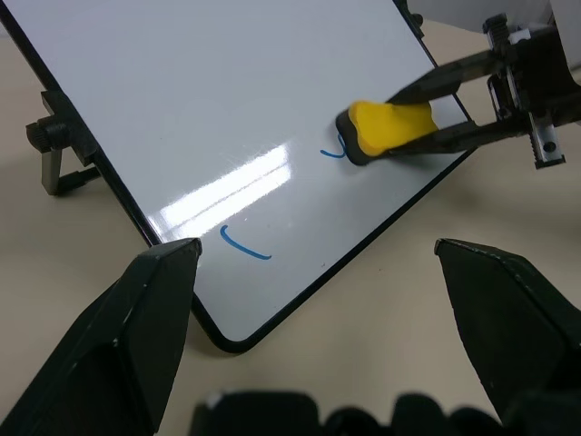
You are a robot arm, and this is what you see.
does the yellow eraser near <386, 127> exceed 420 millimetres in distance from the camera no
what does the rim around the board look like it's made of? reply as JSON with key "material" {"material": "plastic"}
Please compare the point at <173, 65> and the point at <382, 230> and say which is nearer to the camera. the point at <173, 65>
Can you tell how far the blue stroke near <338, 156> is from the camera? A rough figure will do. 218 millimetres
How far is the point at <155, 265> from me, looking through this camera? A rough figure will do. 74 millimetres
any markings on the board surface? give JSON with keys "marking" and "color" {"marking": "short curved pen strokes", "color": "blue"}
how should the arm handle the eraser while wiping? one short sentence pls Grip it by the sides and keep its dark face flat on the board with light pressure.
